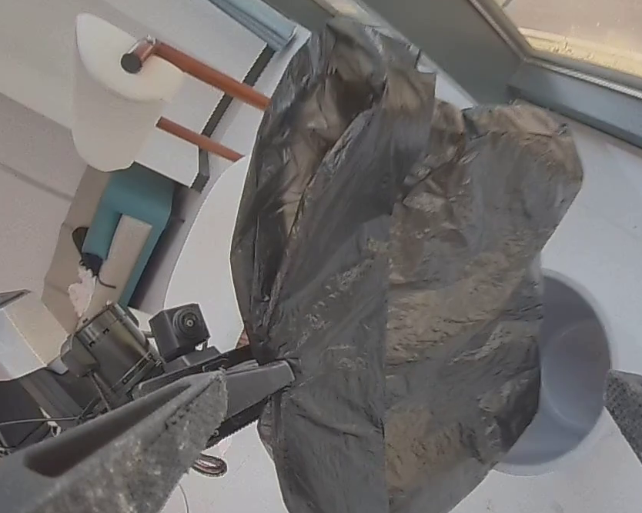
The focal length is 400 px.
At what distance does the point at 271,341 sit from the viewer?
0.217m

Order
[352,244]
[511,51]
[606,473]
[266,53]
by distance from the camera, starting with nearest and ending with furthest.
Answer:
[352,244]
[606,473]
[511,51]
[266,53]

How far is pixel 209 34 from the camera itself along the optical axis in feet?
8.520

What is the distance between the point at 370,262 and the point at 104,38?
0.526 m

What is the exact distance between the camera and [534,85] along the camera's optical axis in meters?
0.690

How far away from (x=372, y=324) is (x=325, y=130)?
0.106m

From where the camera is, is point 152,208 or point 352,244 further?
point 152,208

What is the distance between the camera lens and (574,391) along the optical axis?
1.737ft

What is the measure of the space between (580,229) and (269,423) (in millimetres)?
609

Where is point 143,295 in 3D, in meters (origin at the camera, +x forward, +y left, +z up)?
(3.526, 1.557, -0.367)

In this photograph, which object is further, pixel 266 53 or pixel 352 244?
pixel 266 53

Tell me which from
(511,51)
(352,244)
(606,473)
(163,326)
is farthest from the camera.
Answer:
(511,51)

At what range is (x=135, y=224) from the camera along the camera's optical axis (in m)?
3.085

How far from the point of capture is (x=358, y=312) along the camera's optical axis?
21.1 cm

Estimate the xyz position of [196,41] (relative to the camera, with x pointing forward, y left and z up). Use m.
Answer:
(2.610, 0.948, 1.479)

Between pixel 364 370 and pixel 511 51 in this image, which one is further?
pixel 511 51

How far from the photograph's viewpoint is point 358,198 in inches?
7.13

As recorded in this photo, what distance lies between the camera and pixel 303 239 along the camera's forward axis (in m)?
0.184

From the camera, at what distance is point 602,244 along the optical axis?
1.812ft

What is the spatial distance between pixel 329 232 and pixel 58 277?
169.76 inches

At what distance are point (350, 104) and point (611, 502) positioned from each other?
0.633 metres

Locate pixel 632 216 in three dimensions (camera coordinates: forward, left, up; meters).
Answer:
(0.516, -0.494, 0.048)

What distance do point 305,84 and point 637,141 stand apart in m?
0.636
